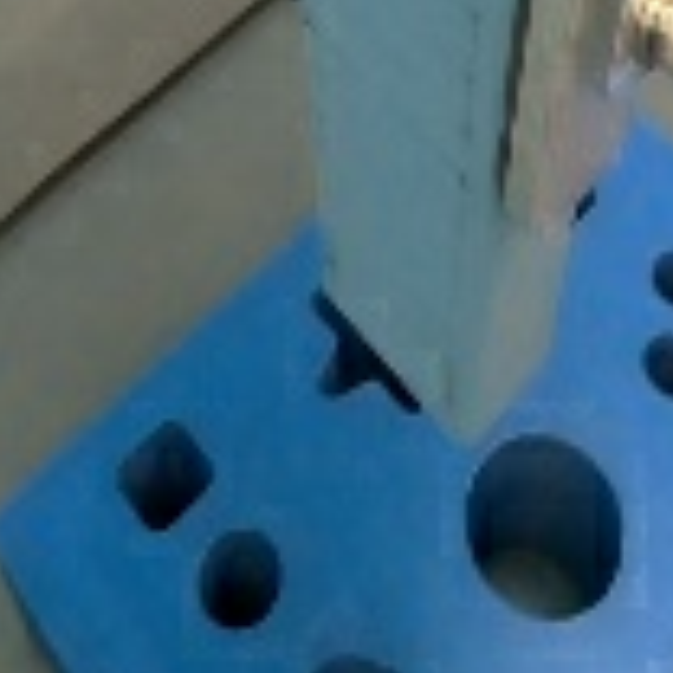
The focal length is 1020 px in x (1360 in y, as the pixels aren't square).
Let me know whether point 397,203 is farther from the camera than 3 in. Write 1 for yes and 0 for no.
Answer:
1
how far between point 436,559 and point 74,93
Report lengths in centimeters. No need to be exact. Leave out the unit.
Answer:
22
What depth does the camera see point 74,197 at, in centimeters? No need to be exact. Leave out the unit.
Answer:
41
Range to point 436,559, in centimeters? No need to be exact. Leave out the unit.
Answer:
27
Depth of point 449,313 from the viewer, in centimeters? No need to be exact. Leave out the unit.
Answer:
17
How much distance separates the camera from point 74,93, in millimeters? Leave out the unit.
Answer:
408
